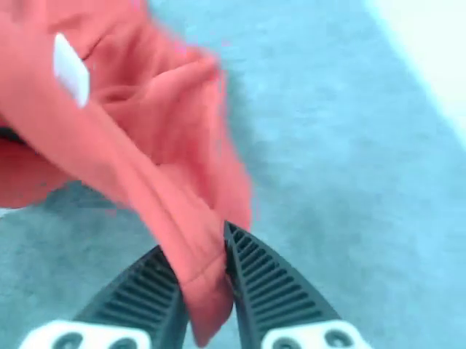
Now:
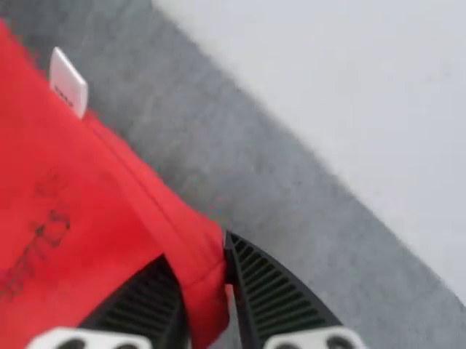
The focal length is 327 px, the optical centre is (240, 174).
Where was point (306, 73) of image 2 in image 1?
out of view
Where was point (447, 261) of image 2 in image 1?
out of view
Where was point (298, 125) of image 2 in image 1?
out of view
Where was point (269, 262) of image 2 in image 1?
on the gripper
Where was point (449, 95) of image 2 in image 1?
out of view
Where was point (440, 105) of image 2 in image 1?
out of view
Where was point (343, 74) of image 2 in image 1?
out of view
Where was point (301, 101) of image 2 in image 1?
out of view
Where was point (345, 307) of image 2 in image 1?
out of view
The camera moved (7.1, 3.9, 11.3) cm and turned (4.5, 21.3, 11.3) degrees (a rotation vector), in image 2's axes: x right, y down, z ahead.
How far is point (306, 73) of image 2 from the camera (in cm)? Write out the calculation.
Match in image 1: out of view, so can't triangulate
Depth: about 27.9 cm
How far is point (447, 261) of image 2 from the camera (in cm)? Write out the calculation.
Match in image 1: out of view, so can't triangulate
Depth: about 35.6 cm
